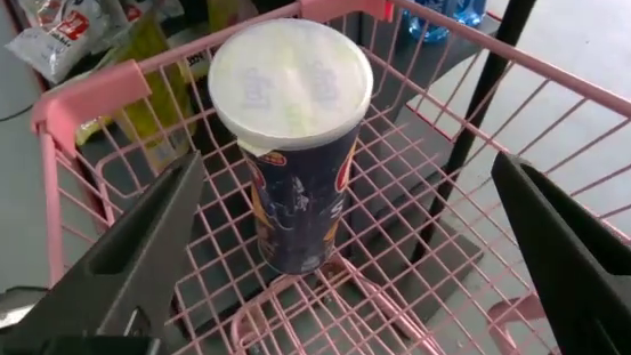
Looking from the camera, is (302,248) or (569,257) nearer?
(569,257)

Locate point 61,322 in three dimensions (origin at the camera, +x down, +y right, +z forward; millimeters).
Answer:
(26, -46, 68)

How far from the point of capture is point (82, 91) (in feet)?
0.89

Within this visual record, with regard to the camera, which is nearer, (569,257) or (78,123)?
(569,257)

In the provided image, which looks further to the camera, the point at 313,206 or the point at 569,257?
the point at 313,206

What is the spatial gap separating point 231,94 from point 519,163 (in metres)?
0.11

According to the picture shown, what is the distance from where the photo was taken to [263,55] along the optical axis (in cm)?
16.5

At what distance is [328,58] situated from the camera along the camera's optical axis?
16.4 centimetres

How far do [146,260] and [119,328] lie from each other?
16 millimetres

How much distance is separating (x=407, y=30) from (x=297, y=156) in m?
0.56

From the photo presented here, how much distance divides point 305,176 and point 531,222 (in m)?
0.10

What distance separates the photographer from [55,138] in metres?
0.26

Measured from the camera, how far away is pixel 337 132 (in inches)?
6.05

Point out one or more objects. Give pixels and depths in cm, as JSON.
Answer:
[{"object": "can", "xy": [294, 188], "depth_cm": 18.7}]

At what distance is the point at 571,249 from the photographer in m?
0.09

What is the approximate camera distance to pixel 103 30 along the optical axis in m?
0.62

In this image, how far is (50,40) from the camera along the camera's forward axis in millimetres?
592

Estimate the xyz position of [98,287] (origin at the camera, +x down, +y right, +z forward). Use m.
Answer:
(0.022, -0.044, 0.076)
